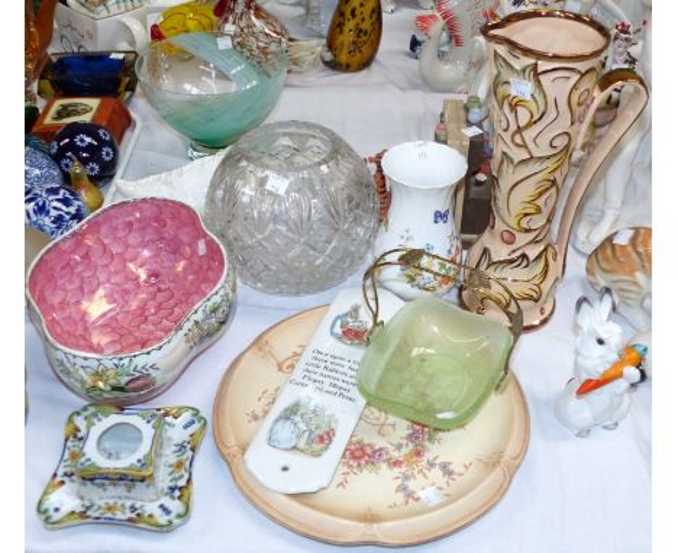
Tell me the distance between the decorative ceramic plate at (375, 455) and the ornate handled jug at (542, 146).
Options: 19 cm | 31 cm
31 cm
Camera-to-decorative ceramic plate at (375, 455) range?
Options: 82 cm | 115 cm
115 cm
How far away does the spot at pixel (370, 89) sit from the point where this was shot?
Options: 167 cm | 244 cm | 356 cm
167 cm
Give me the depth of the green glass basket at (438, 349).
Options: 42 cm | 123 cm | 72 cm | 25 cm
123 cm
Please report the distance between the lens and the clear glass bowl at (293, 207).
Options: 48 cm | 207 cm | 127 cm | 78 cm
127 cm
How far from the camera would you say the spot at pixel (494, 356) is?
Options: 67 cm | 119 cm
119 cm
